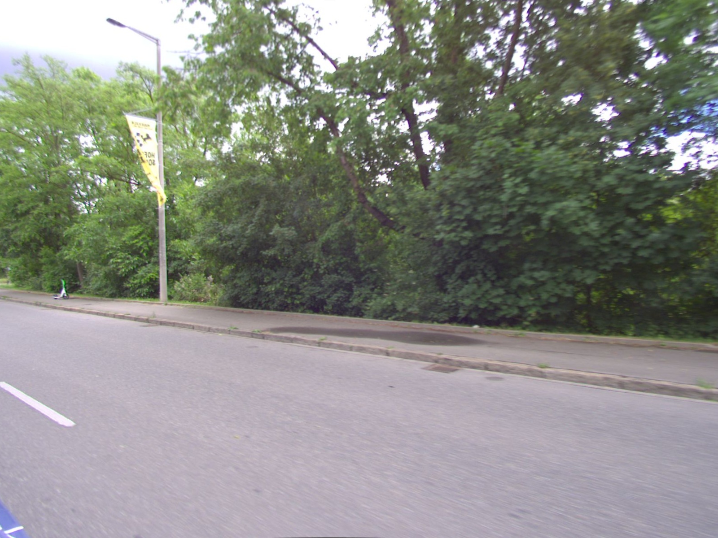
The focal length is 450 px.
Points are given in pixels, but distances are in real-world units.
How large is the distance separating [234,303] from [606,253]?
41.8ft

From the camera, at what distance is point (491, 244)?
9.10 m

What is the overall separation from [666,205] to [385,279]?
6.94 m

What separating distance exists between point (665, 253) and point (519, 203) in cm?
252

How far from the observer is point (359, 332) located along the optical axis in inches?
382

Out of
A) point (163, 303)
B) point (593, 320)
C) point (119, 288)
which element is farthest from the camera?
point (119, 288)

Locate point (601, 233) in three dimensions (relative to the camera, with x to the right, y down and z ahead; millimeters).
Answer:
(4515, -646, 8634)

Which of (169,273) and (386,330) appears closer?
(386,330)

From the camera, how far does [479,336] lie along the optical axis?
29.3ft

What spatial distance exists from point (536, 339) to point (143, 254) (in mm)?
18707

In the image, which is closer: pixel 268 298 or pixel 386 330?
pixel 386 330

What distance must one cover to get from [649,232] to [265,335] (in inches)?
303

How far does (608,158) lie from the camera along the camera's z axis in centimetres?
853

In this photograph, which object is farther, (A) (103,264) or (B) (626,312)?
(A) (103,264)

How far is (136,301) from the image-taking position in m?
19.7

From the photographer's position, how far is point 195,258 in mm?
19095

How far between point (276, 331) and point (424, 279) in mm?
4649

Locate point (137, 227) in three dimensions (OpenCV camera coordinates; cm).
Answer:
(-1092, -199, 2151)

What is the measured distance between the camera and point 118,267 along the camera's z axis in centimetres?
2244

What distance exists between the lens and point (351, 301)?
13.2m

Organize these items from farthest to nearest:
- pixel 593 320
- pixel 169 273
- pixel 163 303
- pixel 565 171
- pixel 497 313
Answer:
pixel 169 273 > pixel 163 303 > pixel 593 320 > pixel 497 313 > pixel 565 171

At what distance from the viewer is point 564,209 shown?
25.1ft

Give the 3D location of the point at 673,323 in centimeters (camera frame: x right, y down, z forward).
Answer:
(604, 102, 901)
